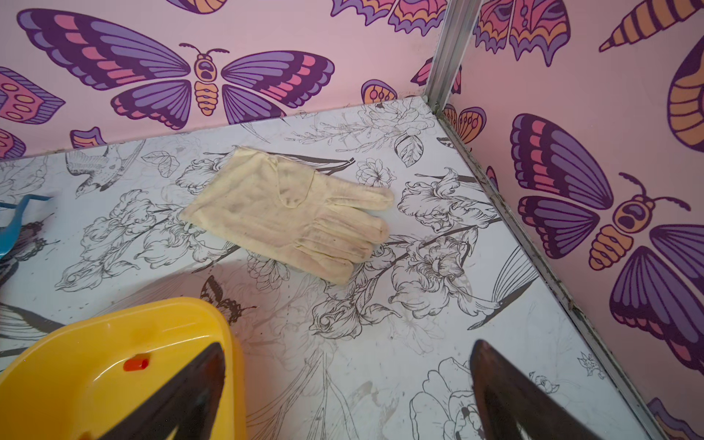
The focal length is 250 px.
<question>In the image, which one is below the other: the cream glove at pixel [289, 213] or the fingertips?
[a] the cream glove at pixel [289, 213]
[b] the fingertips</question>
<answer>b</answer>
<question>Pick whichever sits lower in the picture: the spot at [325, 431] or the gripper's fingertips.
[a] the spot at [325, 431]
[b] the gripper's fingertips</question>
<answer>a</answer>
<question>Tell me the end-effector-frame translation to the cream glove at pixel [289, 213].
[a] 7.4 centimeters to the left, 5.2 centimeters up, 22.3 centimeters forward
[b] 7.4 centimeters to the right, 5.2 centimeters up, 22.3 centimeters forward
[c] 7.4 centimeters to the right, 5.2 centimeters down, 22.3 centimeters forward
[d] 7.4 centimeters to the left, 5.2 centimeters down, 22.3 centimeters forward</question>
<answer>d</answer>
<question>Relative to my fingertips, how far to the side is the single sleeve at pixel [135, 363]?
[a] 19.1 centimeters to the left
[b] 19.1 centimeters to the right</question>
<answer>a</answer>
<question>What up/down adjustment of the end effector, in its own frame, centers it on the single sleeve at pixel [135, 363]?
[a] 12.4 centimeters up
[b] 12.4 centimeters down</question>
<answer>b</answer>
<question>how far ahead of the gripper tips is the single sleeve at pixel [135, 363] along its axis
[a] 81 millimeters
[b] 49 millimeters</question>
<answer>a</answer>
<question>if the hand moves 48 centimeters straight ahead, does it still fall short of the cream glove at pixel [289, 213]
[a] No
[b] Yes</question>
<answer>a</answer>
